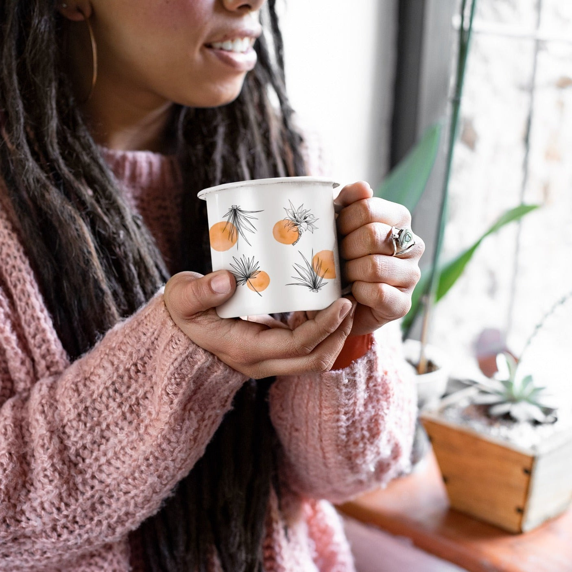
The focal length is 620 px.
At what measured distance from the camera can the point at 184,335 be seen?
21.0 inches

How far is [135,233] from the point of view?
2.35 ft

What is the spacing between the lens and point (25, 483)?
2.05ft

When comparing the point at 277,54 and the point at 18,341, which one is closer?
the point at 18,341

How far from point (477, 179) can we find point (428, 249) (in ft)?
0.61

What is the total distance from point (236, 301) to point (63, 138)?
0.39 metres

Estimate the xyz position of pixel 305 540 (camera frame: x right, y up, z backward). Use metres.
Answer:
(0.03, -0.34, -0.83)

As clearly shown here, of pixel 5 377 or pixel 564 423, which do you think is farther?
pixel 564 423

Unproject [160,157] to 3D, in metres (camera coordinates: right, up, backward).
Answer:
(-0.16, 0.17, -0.81)

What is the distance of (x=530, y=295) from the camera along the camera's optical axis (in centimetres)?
134

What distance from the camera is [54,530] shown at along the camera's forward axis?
62cm

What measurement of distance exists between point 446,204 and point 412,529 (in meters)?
0.53

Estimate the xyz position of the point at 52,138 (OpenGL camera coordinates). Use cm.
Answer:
(-26, 17, -70)

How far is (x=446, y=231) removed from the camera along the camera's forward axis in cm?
142

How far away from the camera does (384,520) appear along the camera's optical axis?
3.01 feet

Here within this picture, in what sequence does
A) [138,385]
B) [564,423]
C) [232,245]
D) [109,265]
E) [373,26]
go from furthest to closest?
[373,26]
[564,423]
[109,265]
[138,385]
[232,245]

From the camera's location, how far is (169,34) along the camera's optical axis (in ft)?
2.22

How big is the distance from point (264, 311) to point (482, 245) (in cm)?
101

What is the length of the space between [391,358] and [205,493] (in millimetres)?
269

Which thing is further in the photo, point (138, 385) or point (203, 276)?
point (138, 385)

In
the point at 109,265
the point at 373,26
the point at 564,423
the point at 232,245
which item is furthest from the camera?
the point at 373,26

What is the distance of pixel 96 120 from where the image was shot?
798mm

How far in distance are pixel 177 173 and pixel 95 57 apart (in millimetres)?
173
